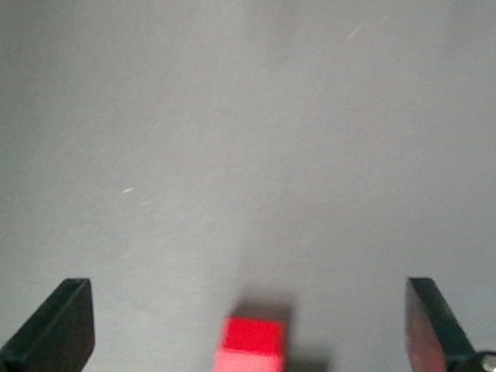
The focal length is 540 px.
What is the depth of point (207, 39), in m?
0.307
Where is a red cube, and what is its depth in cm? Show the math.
Pixel: (250, 356)
Endpoints: (215, 359), (283, 367)
Span in the image = √((283 − 215)² + (367 − 359)²) = 68 px
Real span ≈ 3.9 cm
Distance from the camera = focal length × real span / span in the image = 540 × 3.9 / 68 = 31.0 cm
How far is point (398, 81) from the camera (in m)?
0.309
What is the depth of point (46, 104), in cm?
31.3
